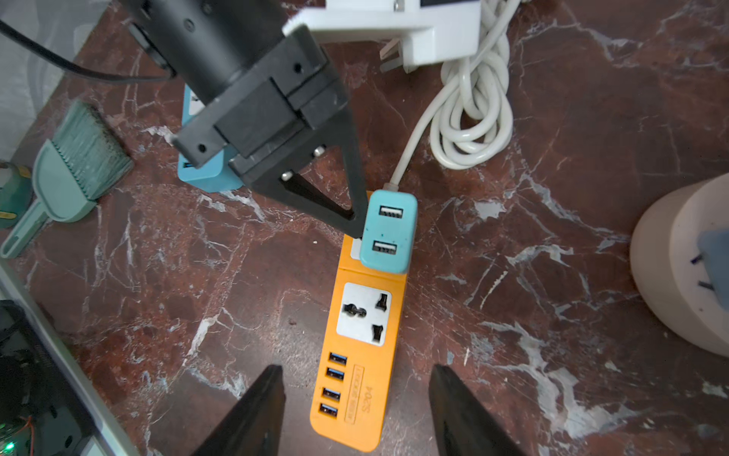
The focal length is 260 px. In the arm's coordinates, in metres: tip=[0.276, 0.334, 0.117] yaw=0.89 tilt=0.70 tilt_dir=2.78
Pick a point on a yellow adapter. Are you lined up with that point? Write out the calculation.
Yellow adapter: at (360, 338)
Spot straight below the gripper: (387, 336)
Error right in the picture ≈ -0.017 m
Error up in the picture ≈ -0.002 m
Picture right, in the arm's axes = (cos(yaw), sin(yaw)) = (cos(0.89), sin(0.89)) = (0.629, 0.777)
Picture up, in the arm's axes = (-sin(yaw), cos(yaw)) = (-0.777, 0.629)
Move = error right × picture right + error up × picture up = -0.017 × (0.629, 0.777) + (-0.002) × (-0.777, 0.629) = (-0.009, -0.014) m
Goal = tip + move = (0.276, 0.334) + (-0.009, -0.014) = (0.267, 0.320) m
Length of the move = √((-0.009)² + (-0.014)²) = 0.017 m
Lined up (within 0.02 m)? 0.017 < 0.02, so yes
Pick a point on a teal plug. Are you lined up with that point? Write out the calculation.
Teal plug: at (388, 236)
Spot straight below the gripper: (387, 336)
Error right in the picture ≈ 0.008 m
Error up in the picture ≈ 0.054 m
Picture right, in the arm's axes = (cos(yaw), sin(yaw)) = (cos(0.89), sin(0.89)) = (0.629, 0.777)
Picture up, in the arm's axes = (-sin(yaw), cos(yaw)) = (-0.777, 0.629)
Move = error right × picture right + error up × picture up = 0.008 × (0.629, 0.777) + 0.054 × (-0.777, 0.629) = (-0.037, 0.040) m
Goal = tip + move = (0.276, 0.334) + (-0.037, 0.040) = (0.239, 0.374) m
Length of the move = √((-0.037)² + 0.040²) = 0.054 m
Lined up (within 0.02 m)? 0.054 ≥ 0.02, so no
